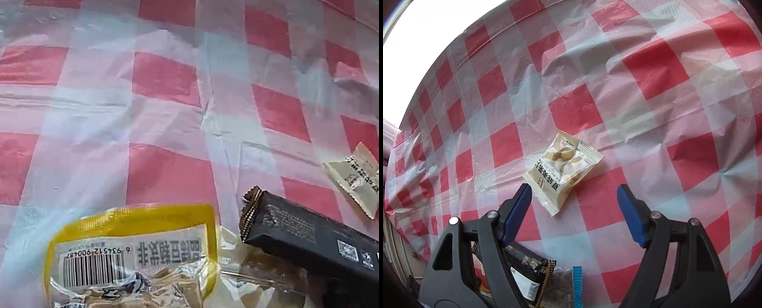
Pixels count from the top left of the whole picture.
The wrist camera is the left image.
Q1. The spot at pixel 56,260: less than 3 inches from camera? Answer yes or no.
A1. no

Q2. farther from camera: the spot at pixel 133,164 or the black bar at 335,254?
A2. the spot at pixel 133,164

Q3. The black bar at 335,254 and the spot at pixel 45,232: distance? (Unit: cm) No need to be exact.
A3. 15 centimetres

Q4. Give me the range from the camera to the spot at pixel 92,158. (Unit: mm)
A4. 185 millimetres

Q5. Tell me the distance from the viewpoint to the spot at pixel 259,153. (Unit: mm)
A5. 246 millimetres

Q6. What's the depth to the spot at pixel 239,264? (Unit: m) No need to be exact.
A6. 0.15 metres

